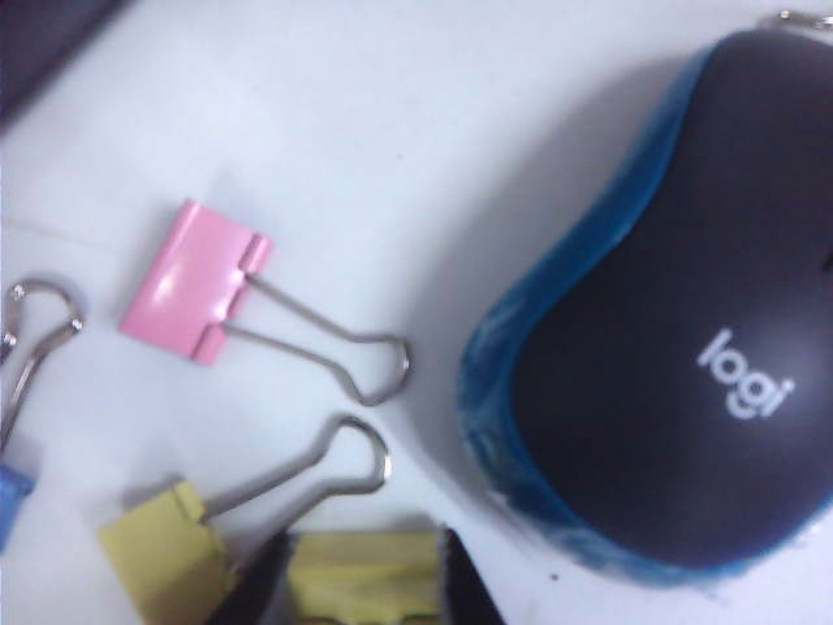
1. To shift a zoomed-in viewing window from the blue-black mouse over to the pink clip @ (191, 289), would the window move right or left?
Left
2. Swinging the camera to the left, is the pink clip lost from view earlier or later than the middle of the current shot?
Later
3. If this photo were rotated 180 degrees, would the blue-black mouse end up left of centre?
Yes
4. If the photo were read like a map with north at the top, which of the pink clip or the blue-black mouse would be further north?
The pink clip
